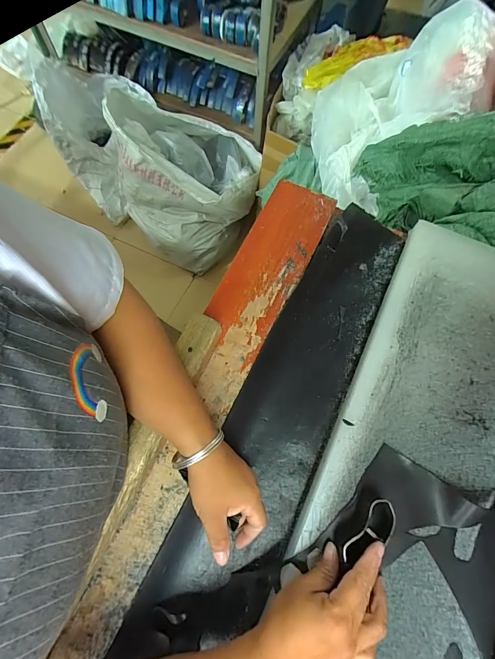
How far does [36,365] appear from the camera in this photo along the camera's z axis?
20.6 centimetres

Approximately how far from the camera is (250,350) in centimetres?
46.4

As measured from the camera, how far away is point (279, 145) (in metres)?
1.103

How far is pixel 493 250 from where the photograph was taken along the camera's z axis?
51.2 centimetres

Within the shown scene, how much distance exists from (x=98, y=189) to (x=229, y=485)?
5.033ft

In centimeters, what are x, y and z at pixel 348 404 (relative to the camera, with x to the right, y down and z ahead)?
(13.4, 10.0, 42.7)

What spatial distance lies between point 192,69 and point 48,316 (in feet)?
4.139

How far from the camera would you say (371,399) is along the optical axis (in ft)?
1.402

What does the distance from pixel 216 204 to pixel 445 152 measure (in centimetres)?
87.6

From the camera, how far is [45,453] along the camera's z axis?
20.2cm

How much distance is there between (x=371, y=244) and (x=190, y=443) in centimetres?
42.3

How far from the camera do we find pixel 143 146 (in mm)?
1108

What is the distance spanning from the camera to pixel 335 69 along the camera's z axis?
1.068 m

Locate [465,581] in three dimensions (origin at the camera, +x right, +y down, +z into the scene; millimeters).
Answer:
(247, 285, 363)

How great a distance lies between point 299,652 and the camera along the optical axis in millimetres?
289

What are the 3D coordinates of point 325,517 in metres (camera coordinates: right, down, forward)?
(0.092, 0.223, 0.381)

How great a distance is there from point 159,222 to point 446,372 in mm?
1233

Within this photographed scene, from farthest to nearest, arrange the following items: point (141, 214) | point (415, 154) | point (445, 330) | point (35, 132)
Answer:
point (35, 132) → point (141, 214) → point (415, 154) → point (445, 330)

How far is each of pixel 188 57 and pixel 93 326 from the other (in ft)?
4.004

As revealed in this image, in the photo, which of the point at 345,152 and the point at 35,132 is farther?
the point at 35,132

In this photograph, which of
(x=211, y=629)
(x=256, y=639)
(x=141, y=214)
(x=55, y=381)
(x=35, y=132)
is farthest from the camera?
(x=35, y=132)

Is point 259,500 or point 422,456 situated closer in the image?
point 259,500

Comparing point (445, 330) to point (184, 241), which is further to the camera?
point (184, 241)
